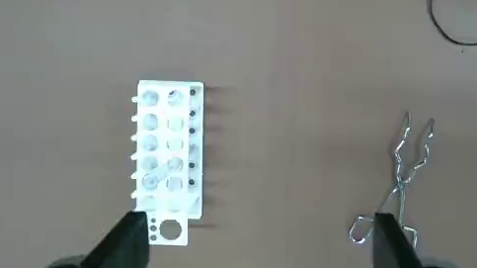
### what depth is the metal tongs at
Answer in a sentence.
From the viewpoint of this photo, the metal tongs is 24 inches away.

